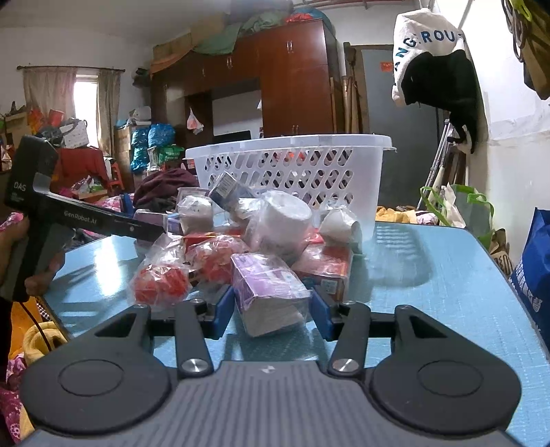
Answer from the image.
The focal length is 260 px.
(1) What distance separates the surface at <285, 48> from the camera?
Options: 9.97 m | 4.70 m | 2.22 m | 1.05 m
Solution: 2.22 m
(2) Compute the depth of the surface at <177, 158> in camera coordinates.
Options: 1.54 m | 3.09 m
Solution: 3.09 m
(3) the surface at <296, 242> or the surface at <343, 37> nearer to camera
Options: the surface at <343, 37> | the surface at <296, 242>
Solution: the surface at <296, 242>
(4) Camera-to-surface at <321, 67> range?
Options: 2.15 m | 3.09 m
Solution: 2.15 m
(5) Can you tell if the surface at <398, 137> is more than 3 m away from the camera?
Options: No | Yes
Solution: No
(6) I'm wondering how far the surface at <151, 71> is from the surface at <321, 67>.
Options: 2.61 m | 3.70 m
Solution: 2.61 m
(7) Estimate how far from the lens the surface at <151, 71> is.
Options: 3.04 m | 5.49 m | 18.00 m | 9.95 m
Solution: 3.04 m
